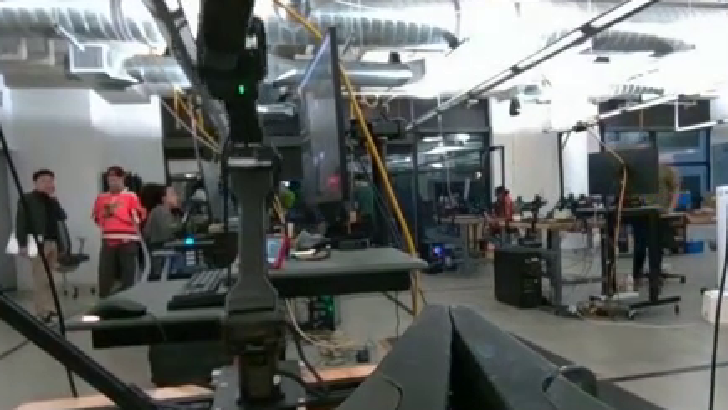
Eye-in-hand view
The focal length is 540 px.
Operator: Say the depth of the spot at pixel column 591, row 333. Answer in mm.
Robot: 4034 mm
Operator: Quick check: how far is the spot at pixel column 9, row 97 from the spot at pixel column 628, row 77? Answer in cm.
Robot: 605.8 cm
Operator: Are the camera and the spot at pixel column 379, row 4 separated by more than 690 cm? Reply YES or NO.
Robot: NO
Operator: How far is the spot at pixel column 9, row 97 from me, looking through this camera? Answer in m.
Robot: 5.288 m
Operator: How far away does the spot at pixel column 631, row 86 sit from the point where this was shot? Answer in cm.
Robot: 550.6 cm
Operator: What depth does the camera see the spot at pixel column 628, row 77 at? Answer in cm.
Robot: 549.7 cm
